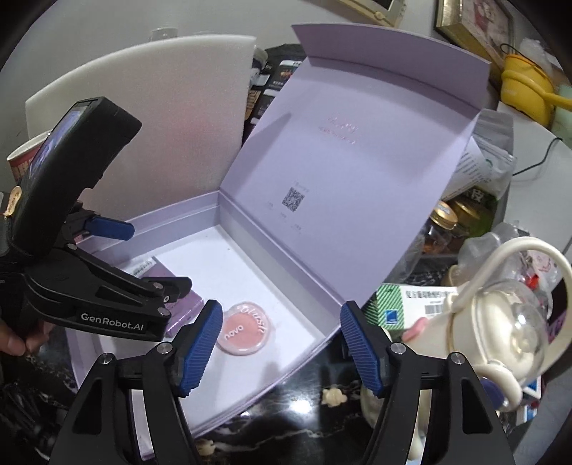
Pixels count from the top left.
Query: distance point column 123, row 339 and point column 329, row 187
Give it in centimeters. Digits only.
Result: 25.3
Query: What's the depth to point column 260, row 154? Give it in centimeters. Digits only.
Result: 24.2
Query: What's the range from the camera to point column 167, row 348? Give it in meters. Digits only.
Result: 0.072
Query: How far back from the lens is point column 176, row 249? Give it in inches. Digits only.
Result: 10.4
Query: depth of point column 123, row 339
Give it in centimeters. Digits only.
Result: 16.4
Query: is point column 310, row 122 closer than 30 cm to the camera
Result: yes
